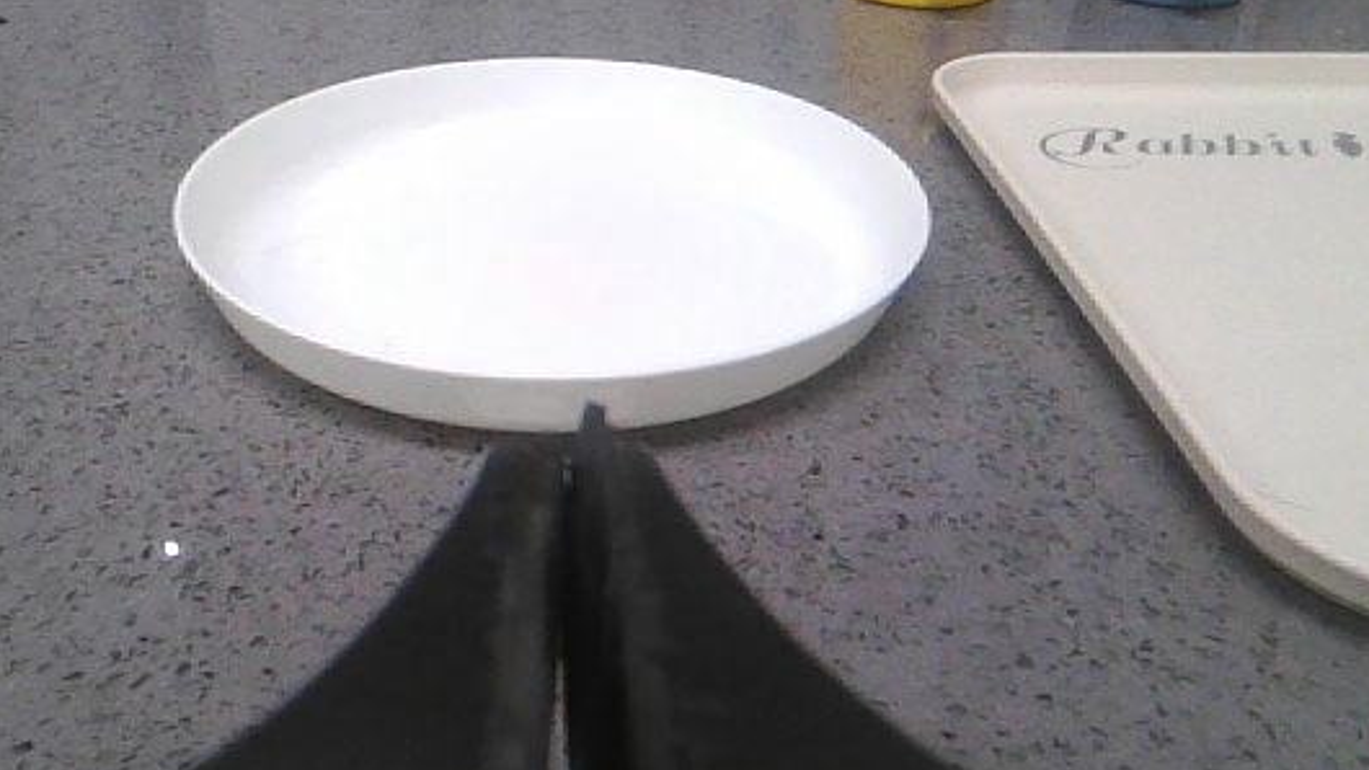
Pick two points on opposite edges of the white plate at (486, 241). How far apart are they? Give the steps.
True size ≈ 16.9 cm
Opposite edges: (182, 245), (923, 245)
Apparent size = 923 - 182 = 741 px
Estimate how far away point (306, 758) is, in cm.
6.7
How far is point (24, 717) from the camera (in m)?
0.19
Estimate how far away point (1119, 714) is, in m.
0.19
